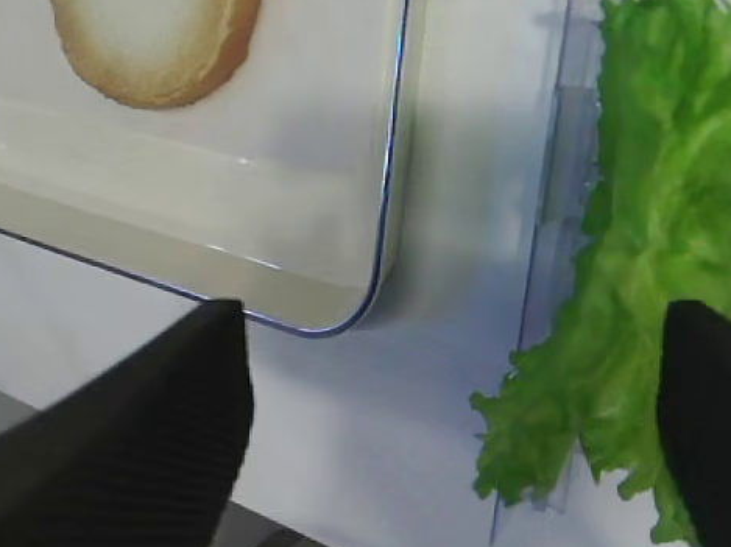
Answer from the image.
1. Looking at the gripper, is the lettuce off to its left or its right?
Easy: right.
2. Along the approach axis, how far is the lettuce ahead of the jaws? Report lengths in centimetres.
2.8 cm ahead.
